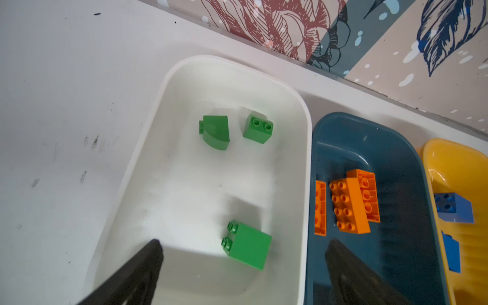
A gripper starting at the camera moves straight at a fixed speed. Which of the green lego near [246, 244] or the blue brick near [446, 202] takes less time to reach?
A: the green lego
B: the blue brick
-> A
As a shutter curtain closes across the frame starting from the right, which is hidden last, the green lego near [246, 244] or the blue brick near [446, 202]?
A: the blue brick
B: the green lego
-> B
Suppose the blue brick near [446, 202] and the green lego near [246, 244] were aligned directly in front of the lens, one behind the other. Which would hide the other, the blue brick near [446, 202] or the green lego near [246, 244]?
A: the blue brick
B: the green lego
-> B
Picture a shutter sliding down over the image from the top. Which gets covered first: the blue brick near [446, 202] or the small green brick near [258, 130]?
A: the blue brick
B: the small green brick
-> B
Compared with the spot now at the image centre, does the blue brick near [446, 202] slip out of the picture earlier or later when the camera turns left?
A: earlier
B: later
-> A
